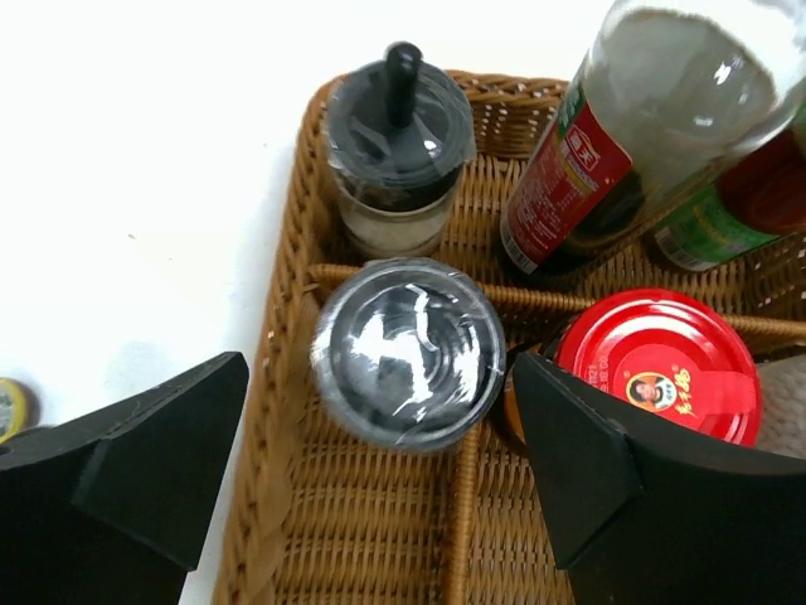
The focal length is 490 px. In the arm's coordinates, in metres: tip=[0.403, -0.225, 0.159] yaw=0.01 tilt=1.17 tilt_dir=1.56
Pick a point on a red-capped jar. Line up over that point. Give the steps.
Red-capped jar: at (658, 366)
Spot straight below the gripper: (377, 368)
Gap right in the picture: about 0.090 m
Gap up in the picture: about 0.000 m
Picture right, in the arm's axes = (cos(yaw), sin(yaw)) = (cos(0.01), sin(0.01)) = (1.000, 0.010)
Picture up, in the arm's axes = (-sin(yaw), cos(yaw)) = (-0.010, 1.000)
Move = gap right * picture right + gap up * picture up = 0.090 * (1.000, 0.010) + 0.000 * (-0.010, 1.000) = (0.090, 0.001) m
Goal = tip + move = (0.403, -0.225) + (0.090, 0.001) = (0.493, -0.224) m
Distance to move = sqrt(0.090^2 + 0.001^2) = 0.090 m
Already lined up (within 0.02 m)? 0.090 >= 0.02, so no
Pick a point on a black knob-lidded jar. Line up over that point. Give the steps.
Black knob-lidded jar: at (401, 139)
Spot straight below the gripper: (377, 368)
Gap right in the picture: about 0.010 m
Gap up in the picture: about 0.098 m
Picture right, in the arm's axes = (cos(yaw), sin(yaw)) = (cos(0.01), sin(0.01)) = (1.000, 0.010)
Picture up, in the arm's axes = (-sin(yaw), cos(yaw)) = (-0.010, 1.000)
Move = gap right * picture right + gap up * picture up = 0.010 * (1.000, 0.010) + 0.098 * (-0.010, 1.000) = (0.009, 0.098) m
Goal = tip + move = (0.403, -0.225) + (0.009, 0.098) = (0.412, -0.127) m
Distance to move = sqrt(0.009^2 + 0.098^2) = 0.098 m
Already lined up (within 0.02 m)? 0.098 >= 0.02, so no
